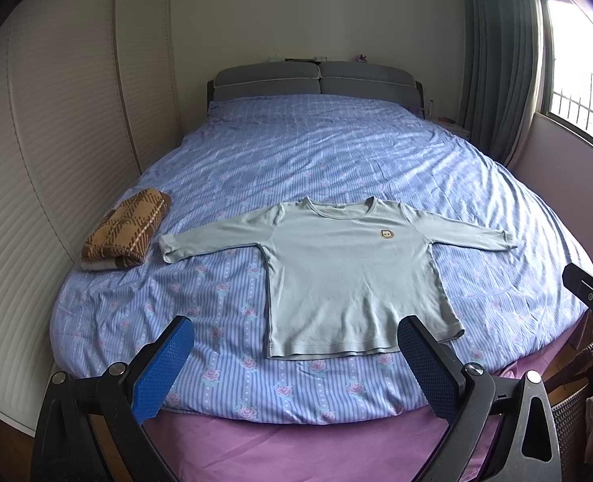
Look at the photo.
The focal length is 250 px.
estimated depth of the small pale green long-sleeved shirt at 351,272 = 44.2 cm
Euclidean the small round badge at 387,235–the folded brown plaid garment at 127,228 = 57.7 cm
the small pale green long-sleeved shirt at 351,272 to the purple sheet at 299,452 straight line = 31.6 cm
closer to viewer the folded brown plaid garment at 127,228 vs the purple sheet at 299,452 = the purple sheet
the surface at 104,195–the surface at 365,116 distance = 169.8 cm
